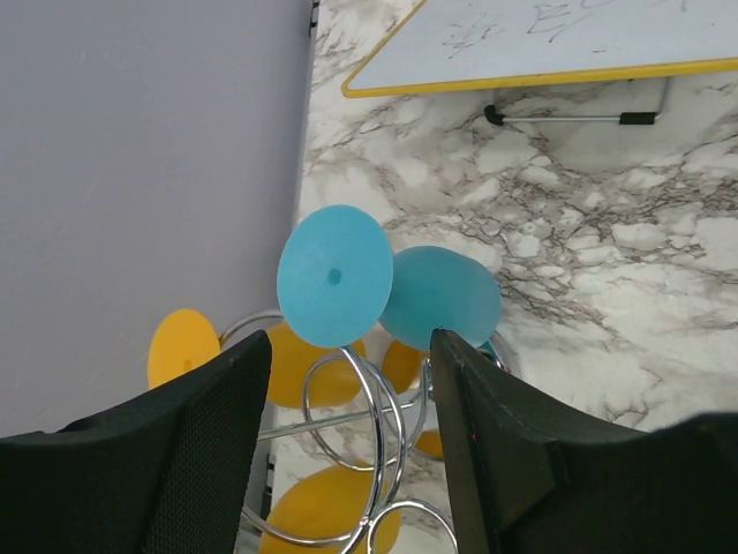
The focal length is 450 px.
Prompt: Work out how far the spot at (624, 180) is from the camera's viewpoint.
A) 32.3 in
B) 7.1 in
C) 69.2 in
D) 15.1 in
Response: D

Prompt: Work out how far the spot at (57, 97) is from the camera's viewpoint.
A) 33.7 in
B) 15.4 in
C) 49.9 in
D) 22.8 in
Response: B

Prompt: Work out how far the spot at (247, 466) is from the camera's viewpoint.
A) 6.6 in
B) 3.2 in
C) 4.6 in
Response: C

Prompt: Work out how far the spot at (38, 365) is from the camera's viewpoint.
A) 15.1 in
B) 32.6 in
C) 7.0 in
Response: A

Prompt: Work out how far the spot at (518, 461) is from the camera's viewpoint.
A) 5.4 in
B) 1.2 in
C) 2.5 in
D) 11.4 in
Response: C

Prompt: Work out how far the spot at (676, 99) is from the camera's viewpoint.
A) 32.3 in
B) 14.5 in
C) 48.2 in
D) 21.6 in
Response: B

